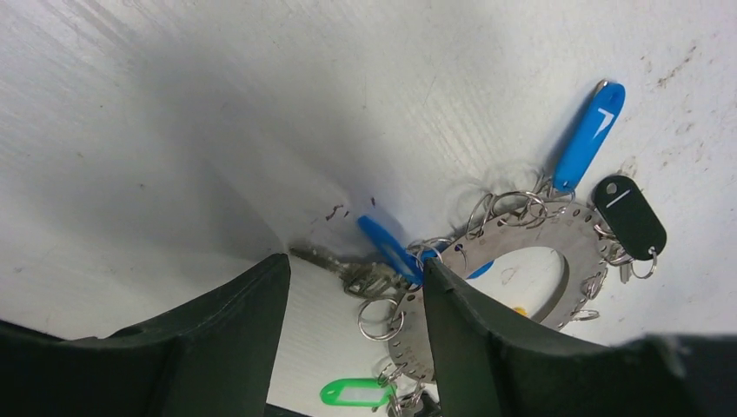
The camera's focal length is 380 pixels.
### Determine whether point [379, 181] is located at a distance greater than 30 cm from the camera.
no

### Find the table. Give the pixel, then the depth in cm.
[174, 130], 11.2 cm

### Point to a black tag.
[627, 216]

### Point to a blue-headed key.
[388, 252]

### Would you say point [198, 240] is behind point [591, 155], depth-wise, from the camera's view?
no

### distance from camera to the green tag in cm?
22.7

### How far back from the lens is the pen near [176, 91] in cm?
not in frame

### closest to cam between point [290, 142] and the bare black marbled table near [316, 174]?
bare black marbled table not found

